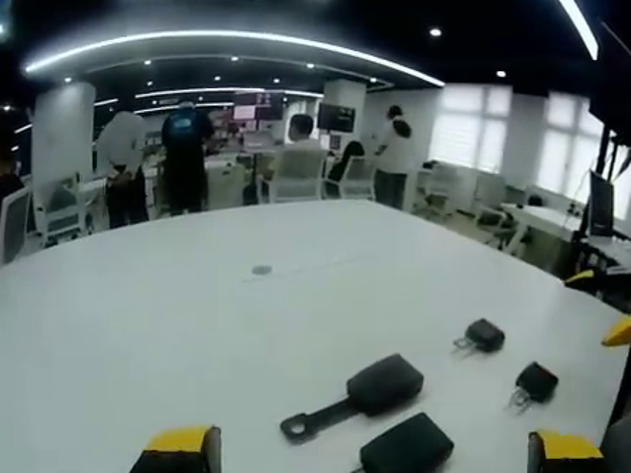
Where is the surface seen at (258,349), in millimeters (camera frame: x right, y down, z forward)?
(-77, 141, 363)

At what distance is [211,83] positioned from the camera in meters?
4.632

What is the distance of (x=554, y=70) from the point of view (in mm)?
2524

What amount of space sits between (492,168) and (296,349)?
4562 mm

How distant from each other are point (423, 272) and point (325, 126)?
3.734 m

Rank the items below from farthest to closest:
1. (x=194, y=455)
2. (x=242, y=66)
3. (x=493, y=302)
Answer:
(x=242, y=66), (x=493, y=302), (x=194, y=455)

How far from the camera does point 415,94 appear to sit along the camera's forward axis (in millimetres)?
5007

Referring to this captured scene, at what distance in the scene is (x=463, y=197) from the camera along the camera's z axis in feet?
12.149

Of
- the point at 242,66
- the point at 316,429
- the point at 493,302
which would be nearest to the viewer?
the point at 316,429

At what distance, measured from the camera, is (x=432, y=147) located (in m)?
4.808

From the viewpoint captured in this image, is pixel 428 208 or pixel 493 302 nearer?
pixel 493 302

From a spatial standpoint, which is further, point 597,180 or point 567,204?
point 567,204

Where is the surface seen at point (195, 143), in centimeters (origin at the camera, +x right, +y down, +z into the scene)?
(-105.6, -83.6, 241.0)

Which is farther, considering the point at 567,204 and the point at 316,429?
the point at 567,204

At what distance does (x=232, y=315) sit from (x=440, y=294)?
37.1 cm

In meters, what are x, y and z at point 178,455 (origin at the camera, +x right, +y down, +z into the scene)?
(-0.047, 0.063, 0.068)

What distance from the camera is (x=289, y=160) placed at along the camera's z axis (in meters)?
2.810

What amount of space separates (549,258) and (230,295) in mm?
2531

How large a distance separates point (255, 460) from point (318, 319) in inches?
9.57

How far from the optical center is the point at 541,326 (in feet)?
1.343

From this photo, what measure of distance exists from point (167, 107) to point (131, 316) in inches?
208.12

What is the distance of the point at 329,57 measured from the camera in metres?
4.307

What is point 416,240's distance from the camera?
0.830m
